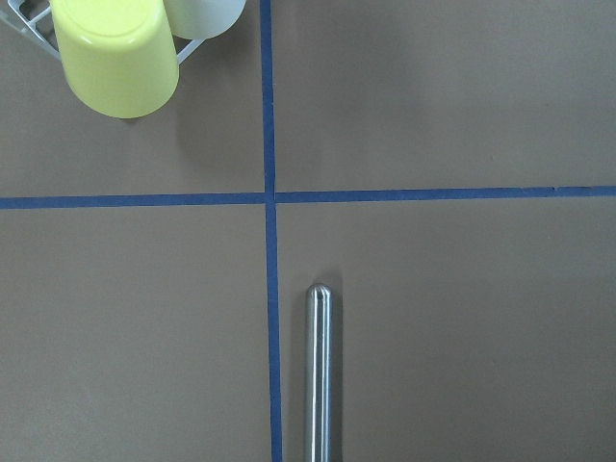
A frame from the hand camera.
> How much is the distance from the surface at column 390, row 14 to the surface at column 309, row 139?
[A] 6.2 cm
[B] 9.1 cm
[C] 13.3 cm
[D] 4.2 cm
C
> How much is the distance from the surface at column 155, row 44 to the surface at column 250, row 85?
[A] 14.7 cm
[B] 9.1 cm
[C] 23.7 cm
A
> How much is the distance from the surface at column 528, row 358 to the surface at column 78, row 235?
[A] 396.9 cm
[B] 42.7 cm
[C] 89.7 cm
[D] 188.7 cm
B
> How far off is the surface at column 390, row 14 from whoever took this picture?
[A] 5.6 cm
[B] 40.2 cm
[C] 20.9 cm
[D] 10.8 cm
B
